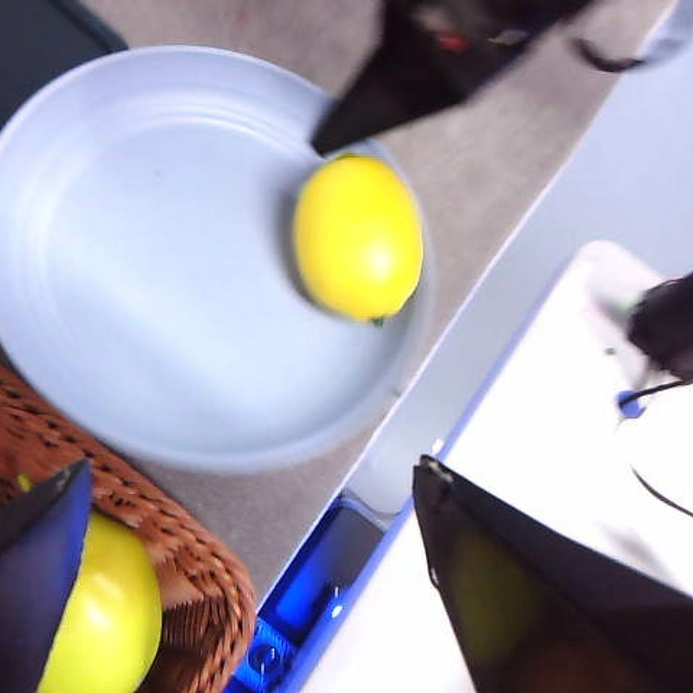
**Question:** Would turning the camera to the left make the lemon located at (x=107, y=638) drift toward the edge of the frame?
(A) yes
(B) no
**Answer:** B

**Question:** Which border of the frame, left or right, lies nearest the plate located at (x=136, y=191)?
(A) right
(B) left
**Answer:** B

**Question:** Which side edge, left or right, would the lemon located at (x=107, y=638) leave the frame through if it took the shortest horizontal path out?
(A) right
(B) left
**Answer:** B

